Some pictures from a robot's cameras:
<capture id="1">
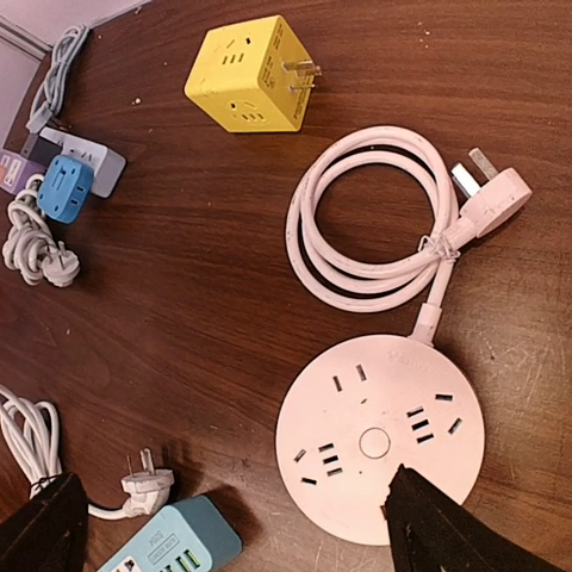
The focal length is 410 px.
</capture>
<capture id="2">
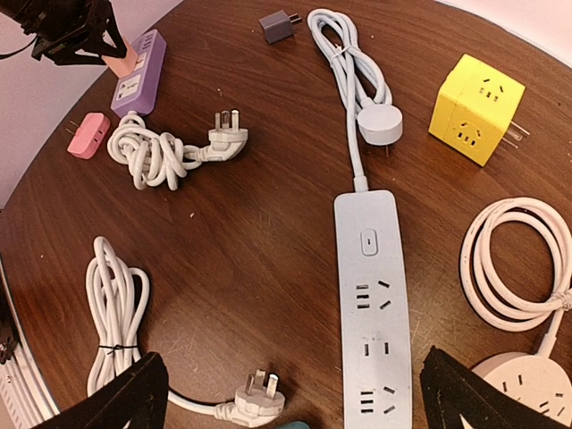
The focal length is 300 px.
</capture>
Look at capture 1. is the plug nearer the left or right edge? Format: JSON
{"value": "left"}
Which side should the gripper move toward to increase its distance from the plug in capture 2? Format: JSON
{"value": "right"}
